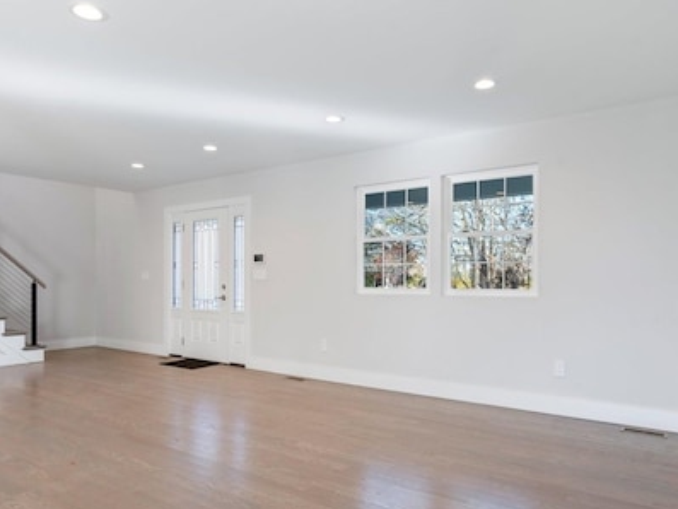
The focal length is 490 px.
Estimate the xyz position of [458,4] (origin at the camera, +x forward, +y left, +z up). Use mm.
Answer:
(2563, -619, 1274)

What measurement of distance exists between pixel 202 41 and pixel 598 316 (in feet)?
11.8

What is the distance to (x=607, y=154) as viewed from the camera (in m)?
4.05

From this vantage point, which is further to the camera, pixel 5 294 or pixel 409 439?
pixel 5 294

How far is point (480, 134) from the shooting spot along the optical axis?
4.70 metres

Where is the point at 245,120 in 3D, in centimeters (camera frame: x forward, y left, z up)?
(446, 82, 118)

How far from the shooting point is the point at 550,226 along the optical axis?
4272mm

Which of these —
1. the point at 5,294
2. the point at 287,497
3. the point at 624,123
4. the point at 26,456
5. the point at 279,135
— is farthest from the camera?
the point at 5,294

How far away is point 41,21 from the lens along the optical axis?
280 cm

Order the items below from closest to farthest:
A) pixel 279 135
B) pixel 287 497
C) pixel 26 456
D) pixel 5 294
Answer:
pixel 287 497 < pixel 26 456 < pixel 279 135 < pixel 5 294

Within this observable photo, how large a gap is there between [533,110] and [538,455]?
8.96 feet

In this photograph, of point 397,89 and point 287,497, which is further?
point 397,89

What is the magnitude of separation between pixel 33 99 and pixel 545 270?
4448 mm

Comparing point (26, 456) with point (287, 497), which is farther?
point (26, 456)

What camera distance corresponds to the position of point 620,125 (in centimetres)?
399

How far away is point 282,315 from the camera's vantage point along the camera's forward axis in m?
6.07

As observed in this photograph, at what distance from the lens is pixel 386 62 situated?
10.7 feet

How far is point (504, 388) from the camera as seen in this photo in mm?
4389

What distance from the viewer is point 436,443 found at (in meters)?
3.44

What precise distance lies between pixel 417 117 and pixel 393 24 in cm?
159

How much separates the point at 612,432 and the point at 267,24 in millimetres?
3725

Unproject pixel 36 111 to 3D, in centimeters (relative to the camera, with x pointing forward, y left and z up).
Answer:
(428, 253, 119)

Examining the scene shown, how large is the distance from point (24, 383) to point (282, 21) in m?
5.00
